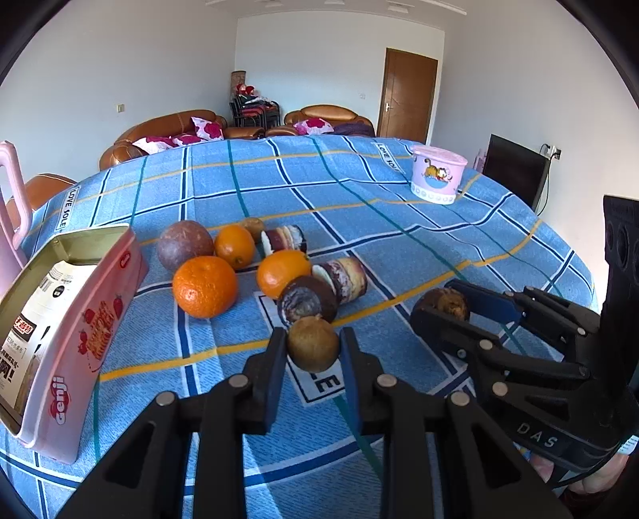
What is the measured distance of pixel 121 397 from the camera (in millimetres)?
102

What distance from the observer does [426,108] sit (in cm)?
311.9

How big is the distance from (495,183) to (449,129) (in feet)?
12.22

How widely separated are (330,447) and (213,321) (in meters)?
0.11

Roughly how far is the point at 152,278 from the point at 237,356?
0.12 meters

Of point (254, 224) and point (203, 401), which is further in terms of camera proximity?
point (254, 224)

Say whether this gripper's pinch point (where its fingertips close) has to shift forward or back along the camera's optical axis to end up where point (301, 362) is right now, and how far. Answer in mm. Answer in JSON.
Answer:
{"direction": "back", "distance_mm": 21}

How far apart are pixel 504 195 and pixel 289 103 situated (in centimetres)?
417.4

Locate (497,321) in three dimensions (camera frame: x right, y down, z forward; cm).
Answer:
(12.2, 3.2, 12.5)

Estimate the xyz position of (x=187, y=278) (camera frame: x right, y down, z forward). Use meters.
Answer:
(-0.081, 0.003, 0.143)

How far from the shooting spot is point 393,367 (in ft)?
0.46

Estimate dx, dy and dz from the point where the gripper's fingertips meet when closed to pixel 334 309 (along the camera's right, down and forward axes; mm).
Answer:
(14, -12, 23)

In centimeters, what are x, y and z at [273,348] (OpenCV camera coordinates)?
(-1.7, 3.2, 10.0)

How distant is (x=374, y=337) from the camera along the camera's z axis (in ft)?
0.52

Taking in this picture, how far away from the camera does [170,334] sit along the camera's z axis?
14.4cm

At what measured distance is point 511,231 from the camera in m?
0.29

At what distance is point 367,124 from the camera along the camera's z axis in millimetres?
3129

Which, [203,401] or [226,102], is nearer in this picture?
[203,401]

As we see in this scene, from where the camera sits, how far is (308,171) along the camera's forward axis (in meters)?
0.38

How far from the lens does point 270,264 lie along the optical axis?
0.17 metres

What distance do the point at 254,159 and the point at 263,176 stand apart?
4.8 centimetres

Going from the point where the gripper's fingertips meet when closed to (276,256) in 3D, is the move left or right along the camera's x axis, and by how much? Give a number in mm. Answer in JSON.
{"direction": "left", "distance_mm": 25}

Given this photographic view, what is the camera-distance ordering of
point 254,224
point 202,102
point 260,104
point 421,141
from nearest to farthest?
point 254,224 < point 202,102 < point 260,104 < point 421,141

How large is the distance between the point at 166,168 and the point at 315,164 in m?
0.25

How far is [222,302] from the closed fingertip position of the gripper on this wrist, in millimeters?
65

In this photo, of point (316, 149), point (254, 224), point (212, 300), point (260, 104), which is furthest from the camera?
point (260, 104)
